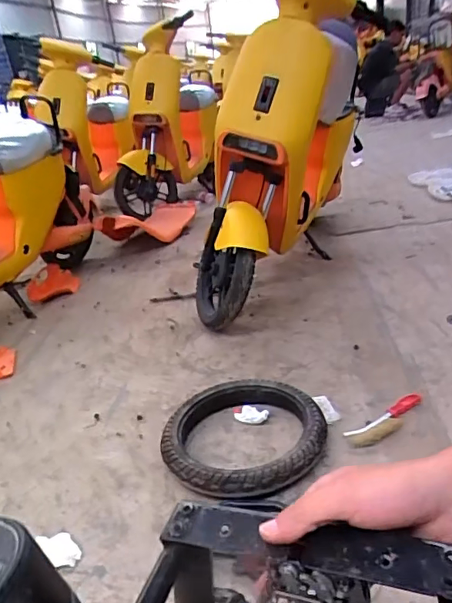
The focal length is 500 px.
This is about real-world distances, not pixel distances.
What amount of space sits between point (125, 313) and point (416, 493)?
161.9 centimetres

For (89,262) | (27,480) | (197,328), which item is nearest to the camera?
(27,480)

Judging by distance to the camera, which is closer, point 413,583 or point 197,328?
point 413,583

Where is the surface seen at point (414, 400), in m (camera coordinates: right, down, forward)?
(0.448, 0.235, 1.190)

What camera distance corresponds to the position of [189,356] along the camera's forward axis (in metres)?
1.500

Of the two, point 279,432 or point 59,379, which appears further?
point 59,379

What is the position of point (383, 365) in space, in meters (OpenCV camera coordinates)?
(0.422, 0.171, 1.349)

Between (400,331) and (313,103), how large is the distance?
85.6cm

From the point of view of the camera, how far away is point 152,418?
49.89 inches

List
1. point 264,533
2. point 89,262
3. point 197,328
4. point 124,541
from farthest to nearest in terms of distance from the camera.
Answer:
point 89,262
point 197,328
point 124,541
point 264,533

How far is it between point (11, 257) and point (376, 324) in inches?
54.70

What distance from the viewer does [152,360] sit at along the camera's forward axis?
1.522m

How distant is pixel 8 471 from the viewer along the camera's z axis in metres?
1.162

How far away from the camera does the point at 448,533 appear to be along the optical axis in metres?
0.314

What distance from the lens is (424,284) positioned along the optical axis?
5.876 ft

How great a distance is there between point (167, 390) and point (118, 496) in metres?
0.364

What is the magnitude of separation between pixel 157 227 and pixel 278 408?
1.564 metres

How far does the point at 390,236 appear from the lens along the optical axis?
2.290 m

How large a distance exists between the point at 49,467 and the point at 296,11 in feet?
4.487

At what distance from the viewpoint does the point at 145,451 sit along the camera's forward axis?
1.159 m

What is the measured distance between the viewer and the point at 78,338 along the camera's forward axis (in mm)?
1722

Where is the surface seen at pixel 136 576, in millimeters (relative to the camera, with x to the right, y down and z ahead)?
(-153, 471, 853)

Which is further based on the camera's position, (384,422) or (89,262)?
(89,262)
